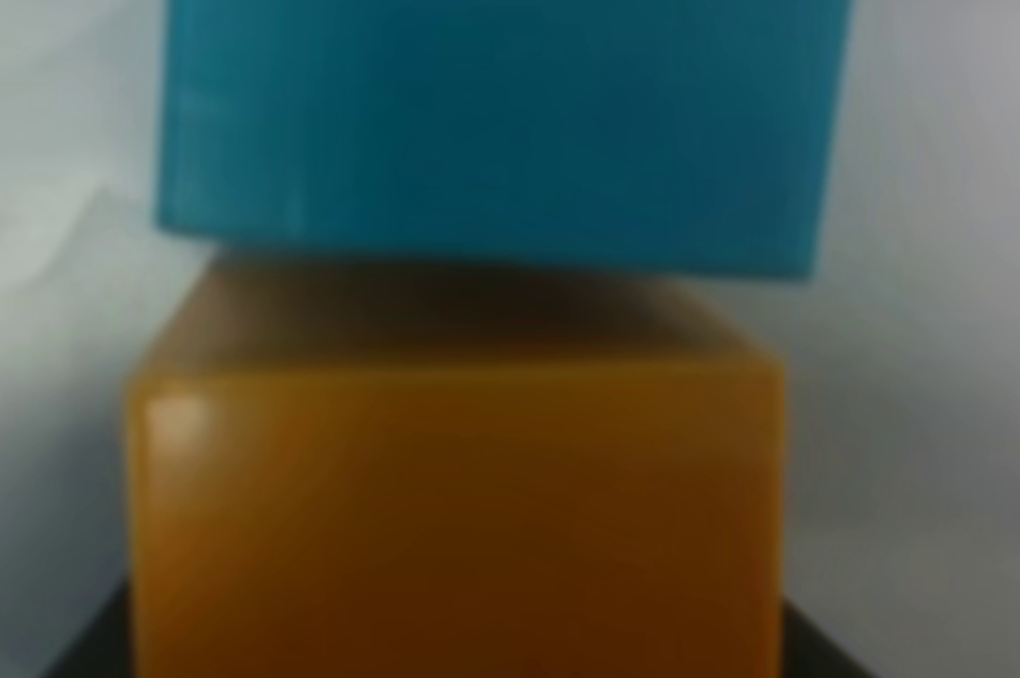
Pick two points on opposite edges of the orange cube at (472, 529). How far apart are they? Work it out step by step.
Real size ≈ 4.1 cm
Endpoints: (132, 529), (779, 529)
Size in pixels = 779 − 132 = 647 px
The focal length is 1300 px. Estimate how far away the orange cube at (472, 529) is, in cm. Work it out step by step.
Distance = focal length × real size ÷ size in pixels = 1300 × 4.1 ÷ 647 = 8.2 cm
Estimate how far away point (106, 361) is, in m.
0.13
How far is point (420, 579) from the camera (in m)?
0.08
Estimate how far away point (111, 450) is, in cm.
13.1
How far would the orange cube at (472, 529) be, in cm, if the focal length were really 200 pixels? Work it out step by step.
Distance = focal length × real size ÷ size in pixels = 200 × 4.1 ÷ 647 = 1.3 cm
